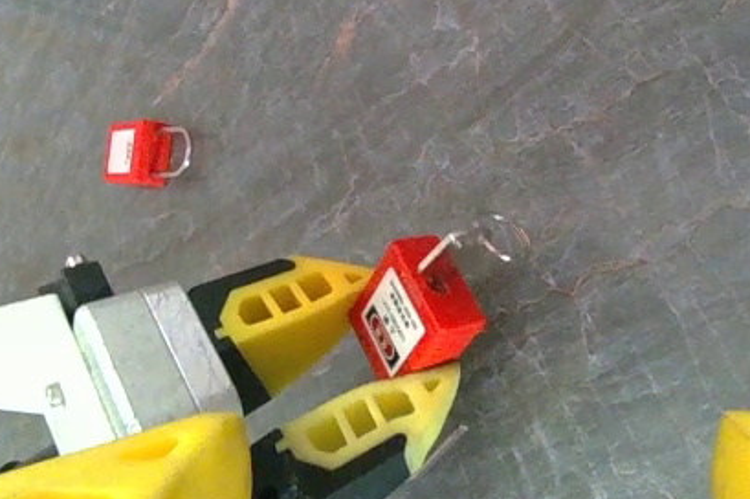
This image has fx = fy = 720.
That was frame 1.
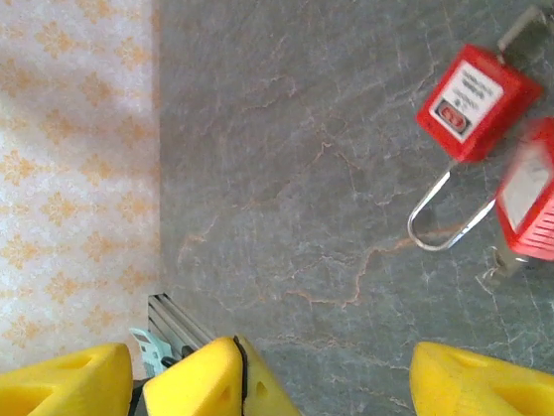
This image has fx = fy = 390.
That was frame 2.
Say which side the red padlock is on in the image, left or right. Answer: Right.
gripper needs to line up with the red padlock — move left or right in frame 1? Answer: Left.
